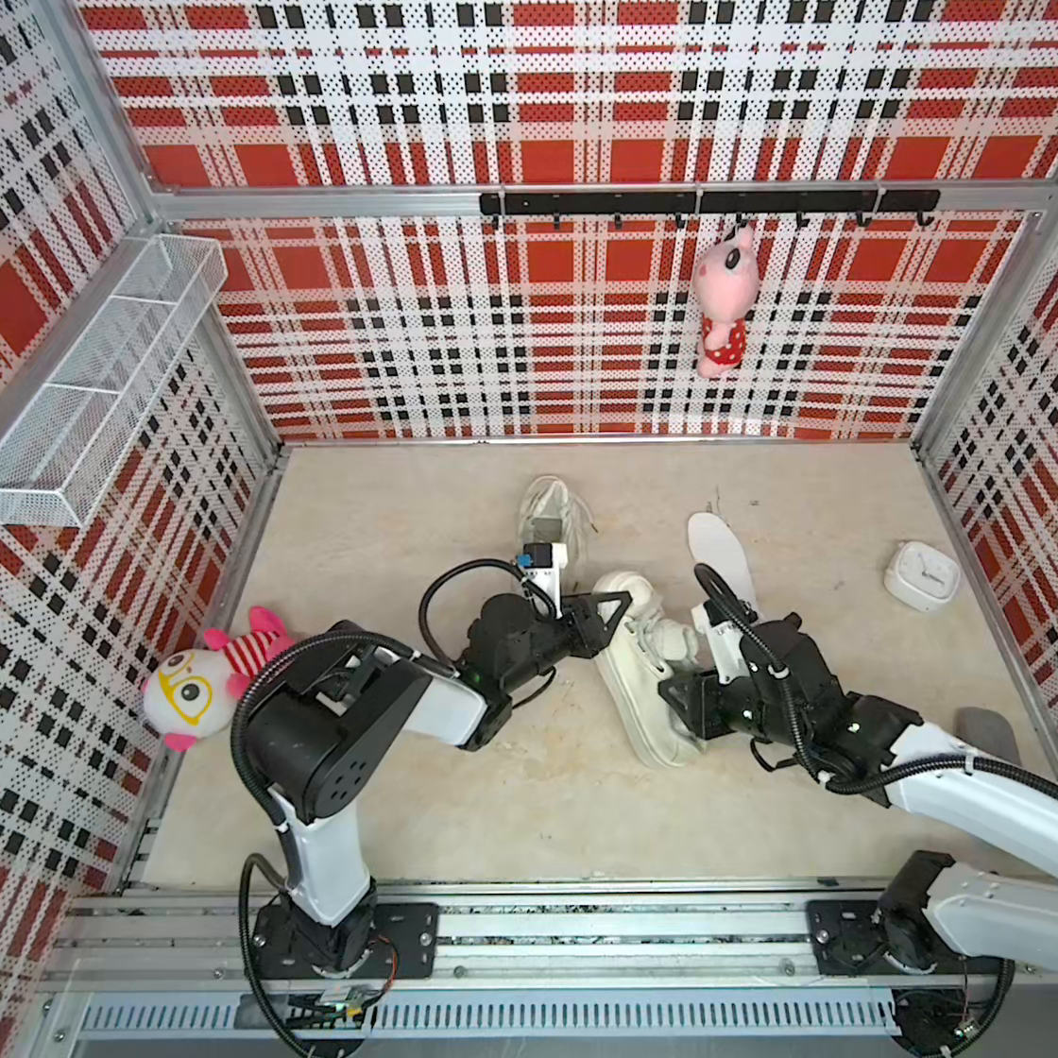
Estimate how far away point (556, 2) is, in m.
0.757
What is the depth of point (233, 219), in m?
0.953
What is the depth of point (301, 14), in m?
0.765
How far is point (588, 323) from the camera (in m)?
1.108
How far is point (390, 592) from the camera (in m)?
1.049
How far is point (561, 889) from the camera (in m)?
0.806
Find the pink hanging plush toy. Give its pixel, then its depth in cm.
(724, 279), 91.4 cm
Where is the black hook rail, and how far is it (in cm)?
(674, 201), 90.2 cm
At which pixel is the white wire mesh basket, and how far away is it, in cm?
(52, 463), 69.9 cm
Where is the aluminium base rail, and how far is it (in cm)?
(508, 977), 74.1 cm
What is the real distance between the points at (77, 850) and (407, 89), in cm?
96.4
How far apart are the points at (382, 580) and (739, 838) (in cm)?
61.4
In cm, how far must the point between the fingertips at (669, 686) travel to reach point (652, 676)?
2.5
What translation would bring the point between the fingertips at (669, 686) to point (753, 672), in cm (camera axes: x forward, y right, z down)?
-18.1, 5.2, -5.9
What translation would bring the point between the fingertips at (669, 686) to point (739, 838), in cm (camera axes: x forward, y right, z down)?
0.0, 8.3, 18.1
